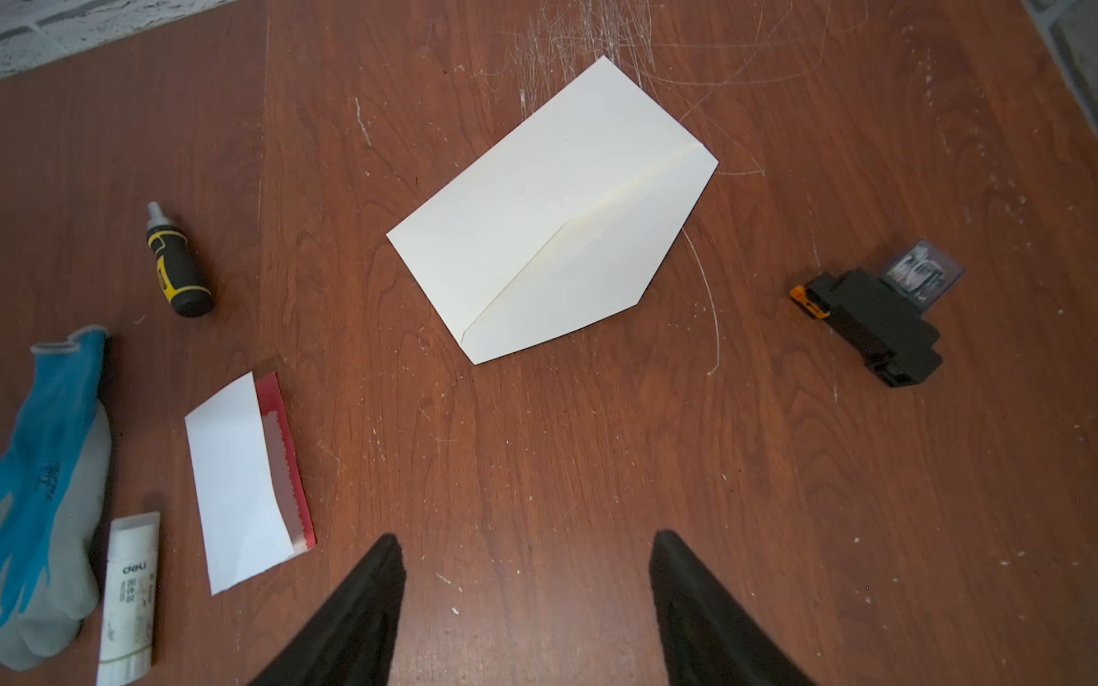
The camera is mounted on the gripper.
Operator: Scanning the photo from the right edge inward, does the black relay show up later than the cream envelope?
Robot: no
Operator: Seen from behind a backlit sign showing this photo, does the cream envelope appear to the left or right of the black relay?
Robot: right
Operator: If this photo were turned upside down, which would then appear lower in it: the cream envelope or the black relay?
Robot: the cream envelope
